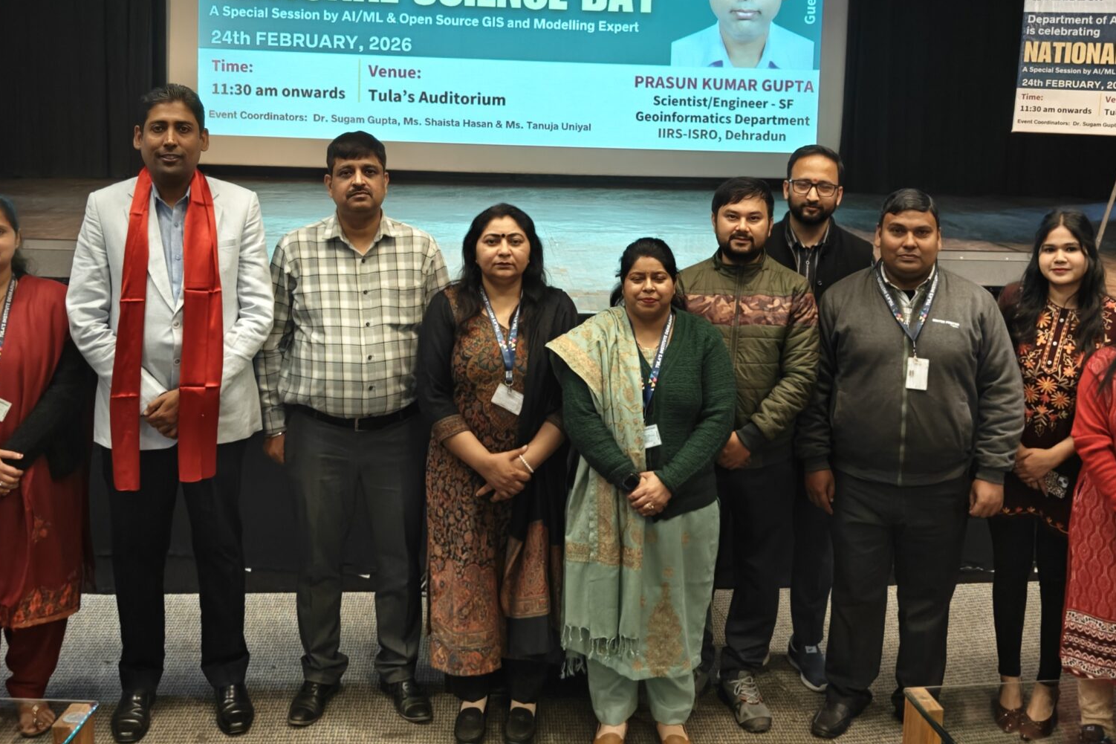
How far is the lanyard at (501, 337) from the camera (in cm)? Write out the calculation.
Opposite edges: (480, 286), (508, 386)
Physical span ≈ 29.5 cm
Apparent span = √((508 − 480)² + (386 − 286)²) = 104 px
Focal length ≈ 1320 px
Depth = focal length × physical span / apparent span = 1320 × 29.5 / 104 = 374.4 cm
